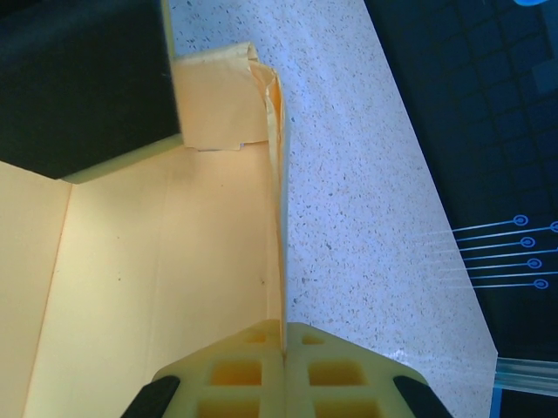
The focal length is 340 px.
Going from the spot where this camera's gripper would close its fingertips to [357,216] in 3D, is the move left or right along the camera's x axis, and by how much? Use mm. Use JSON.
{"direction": "right", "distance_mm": 72}

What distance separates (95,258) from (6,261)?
0.032 metres

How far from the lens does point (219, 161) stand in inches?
6.85

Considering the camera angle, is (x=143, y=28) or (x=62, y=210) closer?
(x=143, y=28)

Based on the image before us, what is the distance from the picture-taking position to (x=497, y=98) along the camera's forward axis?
0.428m

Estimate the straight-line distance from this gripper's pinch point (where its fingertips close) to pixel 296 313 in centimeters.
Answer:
15.5

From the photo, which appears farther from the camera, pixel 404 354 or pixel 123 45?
pixel 404 354

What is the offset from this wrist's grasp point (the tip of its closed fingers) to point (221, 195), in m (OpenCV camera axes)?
(-0.031, -0.043, 0.076)

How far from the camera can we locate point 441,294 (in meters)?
0.443

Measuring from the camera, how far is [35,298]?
141 millimetres

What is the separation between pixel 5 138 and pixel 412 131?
482 mm

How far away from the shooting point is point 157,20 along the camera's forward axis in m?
0.060

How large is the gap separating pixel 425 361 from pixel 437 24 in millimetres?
408

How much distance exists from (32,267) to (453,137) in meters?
0.500

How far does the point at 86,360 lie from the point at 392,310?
28.1 centimetres

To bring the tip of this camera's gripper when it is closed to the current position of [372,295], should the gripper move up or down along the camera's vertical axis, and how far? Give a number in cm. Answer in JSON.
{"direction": "down", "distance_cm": 4.4}

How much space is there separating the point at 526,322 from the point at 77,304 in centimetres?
64.2

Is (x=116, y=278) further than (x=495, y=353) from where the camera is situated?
No

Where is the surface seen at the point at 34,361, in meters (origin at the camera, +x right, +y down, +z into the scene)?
(-0.100, 0.061, 0.138)

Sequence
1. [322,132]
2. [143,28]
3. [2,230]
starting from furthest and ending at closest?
[322,132], [2,230], [143,28]

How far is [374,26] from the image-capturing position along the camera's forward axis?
1.524ft

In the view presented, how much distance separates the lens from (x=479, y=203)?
1.638 ft

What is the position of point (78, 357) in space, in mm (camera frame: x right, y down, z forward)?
(-86, 62, 144)

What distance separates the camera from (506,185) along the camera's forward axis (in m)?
0.470

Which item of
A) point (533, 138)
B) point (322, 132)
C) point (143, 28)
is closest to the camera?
point (143, 28)

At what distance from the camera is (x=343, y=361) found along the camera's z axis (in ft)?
0.232

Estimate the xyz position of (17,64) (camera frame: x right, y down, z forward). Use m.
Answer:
(-0.047, -0.026, 0.060)
